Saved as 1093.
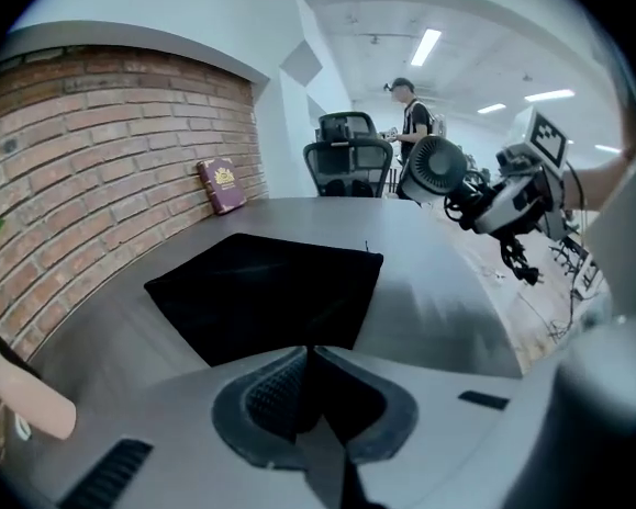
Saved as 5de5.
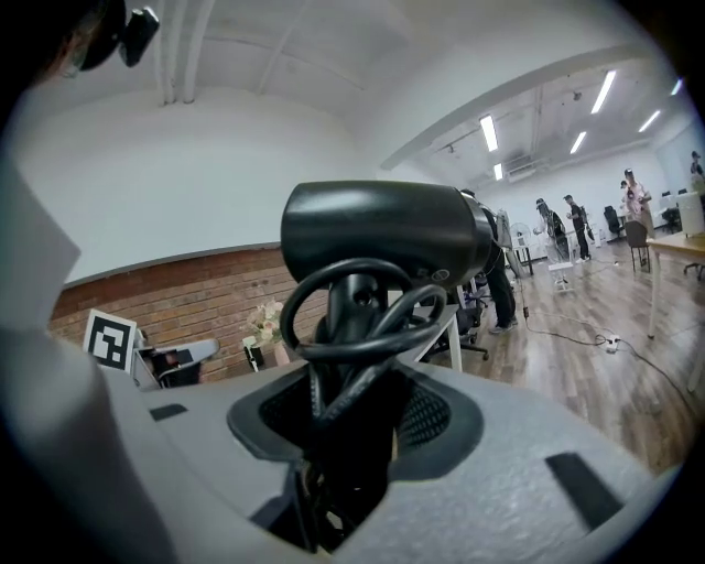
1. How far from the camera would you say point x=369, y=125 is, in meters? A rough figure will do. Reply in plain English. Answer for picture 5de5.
Point x=369, y=125 is at a depth of 1.45 m.
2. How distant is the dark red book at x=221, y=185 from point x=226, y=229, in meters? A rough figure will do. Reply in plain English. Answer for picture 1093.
The distance separating point x=226, y=229 and the dark red book at x=221, y=185 is roughly 0.27 m.
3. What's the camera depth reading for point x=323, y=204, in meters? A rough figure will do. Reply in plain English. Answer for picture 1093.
Seen from the camera, point x=323, y=204 lies at a depth of 0.60 m.
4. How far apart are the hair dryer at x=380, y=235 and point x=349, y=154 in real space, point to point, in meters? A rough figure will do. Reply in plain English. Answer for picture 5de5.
A string stretched from the hair dryer at x=380, y=235 to point x=349, y=154 would measure 2.00 m.
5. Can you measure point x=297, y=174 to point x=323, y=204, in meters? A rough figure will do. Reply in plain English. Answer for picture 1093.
The estimated distance from point x=323, y=204 to point x=297, y=174 is 0.50 m.
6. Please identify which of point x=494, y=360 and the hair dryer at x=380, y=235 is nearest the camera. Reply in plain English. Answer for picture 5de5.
Between the hair dryer at x=380, y=235 and point x=494, y=360, the nearer to the camera turns out to be the hair dryer at x=380, y=235.
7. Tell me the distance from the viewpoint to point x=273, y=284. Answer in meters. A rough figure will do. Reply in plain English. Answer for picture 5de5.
The camera is separated from point x=273, y=284 by 1.06 m.
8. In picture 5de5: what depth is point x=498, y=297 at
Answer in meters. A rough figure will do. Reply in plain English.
Relative to the camera, point x=498, y=297 sits at a depth of 1.58 m.
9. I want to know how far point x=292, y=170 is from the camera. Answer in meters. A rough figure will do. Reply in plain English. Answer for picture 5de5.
Along the camera's viewing axis, point x=292, y=170 is 1.13 m out.
